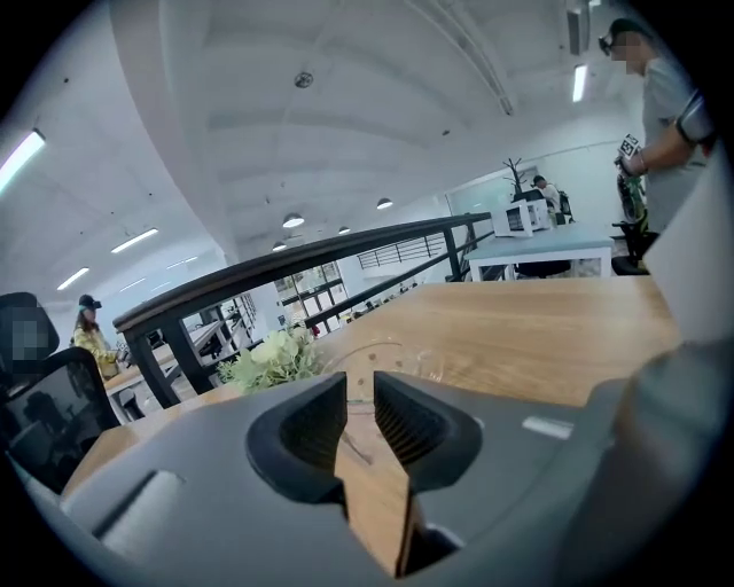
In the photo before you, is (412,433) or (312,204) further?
(312,204)

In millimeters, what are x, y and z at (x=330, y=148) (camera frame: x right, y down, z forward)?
(-792, -3426, 3431)

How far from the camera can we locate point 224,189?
309.5cm

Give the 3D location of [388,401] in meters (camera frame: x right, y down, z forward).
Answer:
(0.014, 0.063, 0.088)

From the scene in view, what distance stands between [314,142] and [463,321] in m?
4.502

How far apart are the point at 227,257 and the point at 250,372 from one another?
5.361 meters

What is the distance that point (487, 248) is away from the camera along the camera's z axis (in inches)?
42.94

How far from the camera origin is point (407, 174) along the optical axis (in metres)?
5.537

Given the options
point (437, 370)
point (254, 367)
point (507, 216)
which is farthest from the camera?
point (507, 216)

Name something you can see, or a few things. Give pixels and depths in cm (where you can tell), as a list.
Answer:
- clear glass cup [388,358]
- dark railing [345,245]: 61.3 cm

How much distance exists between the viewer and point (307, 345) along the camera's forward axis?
12.41 inches

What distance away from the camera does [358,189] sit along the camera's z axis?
6025 millimetres

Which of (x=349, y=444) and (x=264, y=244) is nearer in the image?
(x=349, y=444)

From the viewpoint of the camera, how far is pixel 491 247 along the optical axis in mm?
1075

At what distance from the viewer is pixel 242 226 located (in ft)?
15.816

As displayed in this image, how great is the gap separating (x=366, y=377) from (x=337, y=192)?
6.633m

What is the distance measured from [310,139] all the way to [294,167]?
0.976 meters

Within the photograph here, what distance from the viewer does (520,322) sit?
0.234m
